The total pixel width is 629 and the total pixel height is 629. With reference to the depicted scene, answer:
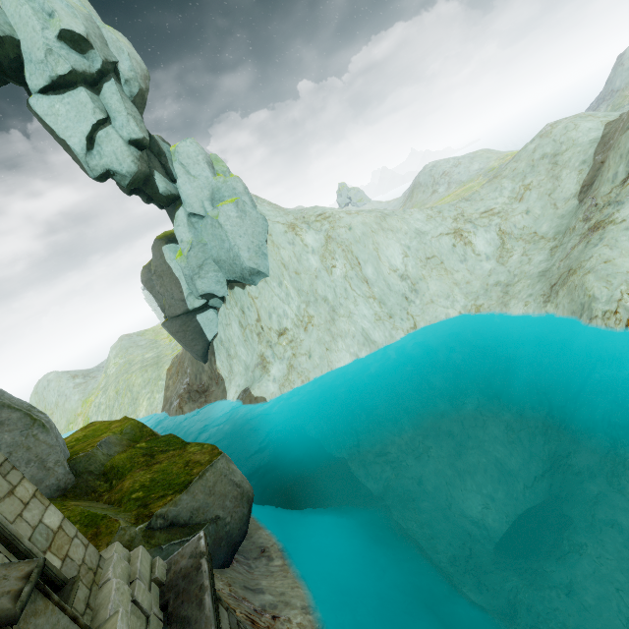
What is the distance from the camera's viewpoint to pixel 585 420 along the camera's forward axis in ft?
46.7

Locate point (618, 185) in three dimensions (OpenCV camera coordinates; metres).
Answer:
(14.90, -6.33, 15.41)

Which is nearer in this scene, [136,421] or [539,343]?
[136,421]

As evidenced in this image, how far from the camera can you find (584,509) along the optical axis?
507 inches

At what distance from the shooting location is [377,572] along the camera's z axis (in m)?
11.8

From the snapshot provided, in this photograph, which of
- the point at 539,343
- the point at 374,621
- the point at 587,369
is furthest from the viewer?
the point at 539,343

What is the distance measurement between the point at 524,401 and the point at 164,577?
58.5 feet

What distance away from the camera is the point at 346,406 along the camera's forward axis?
2170 centimetres

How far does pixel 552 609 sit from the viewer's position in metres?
10.6

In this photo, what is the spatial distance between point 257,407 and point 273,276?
10057 mm

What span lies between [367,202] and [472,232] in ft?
181

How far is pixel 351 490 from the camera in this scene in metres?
19.2

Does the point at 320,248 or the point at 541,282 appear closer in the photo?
the point at 541,282

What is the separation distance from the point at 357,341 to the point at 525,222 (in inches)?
523

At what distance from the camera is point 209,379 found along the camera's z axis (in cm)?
2938

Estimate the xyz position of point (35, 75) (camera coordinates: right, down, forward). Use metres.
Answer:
(-15.19, -13.04, 17.14)

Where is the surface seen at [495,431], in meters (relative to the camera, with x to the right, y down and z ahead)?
(10.14, 6.57, 17.59)

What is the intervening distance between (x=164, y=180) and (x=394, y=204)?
56.4 m

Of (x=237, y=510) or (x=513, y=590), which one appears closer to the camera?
(x=237, y=510)

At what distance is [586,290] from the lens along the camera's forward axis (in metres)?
14.5

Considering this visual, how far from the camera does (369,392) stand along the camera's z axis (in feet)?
70.5

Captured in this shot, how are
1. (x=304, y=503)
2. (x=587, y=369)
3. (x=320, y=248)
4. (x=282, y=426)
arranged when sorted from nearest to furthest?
(x=587, y=369) < (x=304, y=503) < (x=282, y=426) < (x=320, y=248)

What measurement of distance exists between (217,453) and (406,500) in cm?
1134
